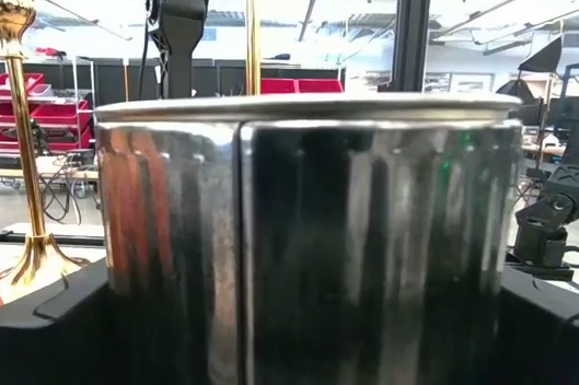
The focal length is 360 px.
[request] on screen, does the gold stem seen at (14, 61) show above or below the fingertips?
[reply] Above
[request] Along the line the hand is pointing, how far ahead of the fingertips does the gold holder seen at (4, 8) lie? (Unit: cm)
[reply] Approx. 8.4 cm
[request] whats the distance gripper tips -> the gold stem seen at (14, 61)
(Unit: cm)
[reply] Approx. 16.8 cm
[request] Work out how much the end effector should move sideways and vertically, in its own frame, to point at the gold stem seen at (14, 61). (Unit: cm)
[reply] Left by 13.1 cm, then up by 5.6 cm
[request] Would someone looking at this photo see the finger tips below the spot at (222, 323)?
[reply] No
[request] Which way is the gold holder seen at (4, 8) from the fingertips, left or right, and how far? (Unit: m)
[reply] Left by 0.127 m
